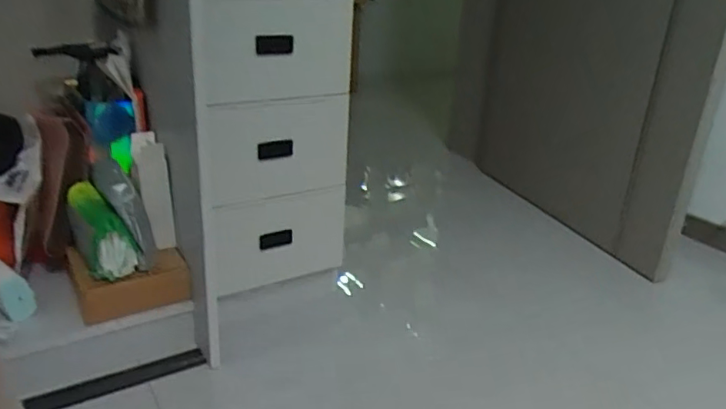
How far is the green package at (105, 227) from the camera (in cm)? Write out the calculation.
Endpoints: (74, 183), (123, 277)
Physical size ≈ 19.8 cm
Apparent size = √((123 - 74)² + (277 - 183)²) = 106 px
Focal length ≈ 590 px
Distance = focal length · physical size / apparent size = 590 · 19.8 / 106 = 110.2 cm
